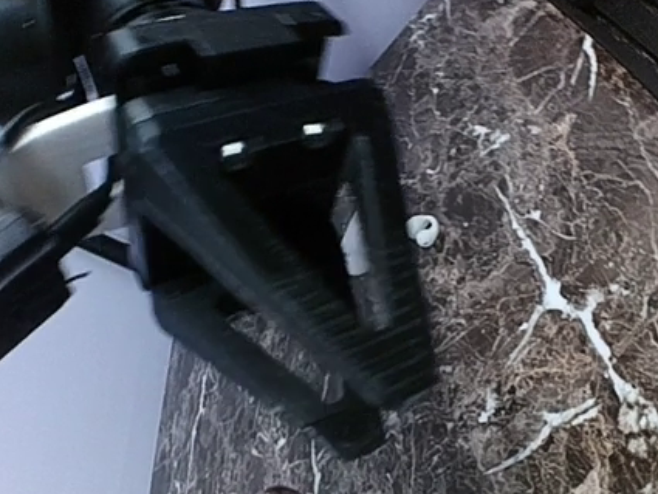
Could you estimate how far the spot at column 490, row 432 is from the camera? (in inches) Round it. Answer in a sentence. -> Measured from the camera, the spot at column 490, row 432 is 10 inches away.
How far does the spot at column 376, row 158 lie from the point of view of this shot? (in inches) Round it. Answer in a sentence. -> The estimated depth of the spot at column 376, row 158 from the camera is 5 inches.
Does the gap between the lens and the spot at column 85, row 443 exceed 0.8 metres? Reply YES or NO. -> NO
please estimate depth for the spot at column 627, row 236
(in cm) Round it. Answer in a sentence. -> In camera coordinates, the spot at column 627, row 236 has a depth of 24 centimetres.
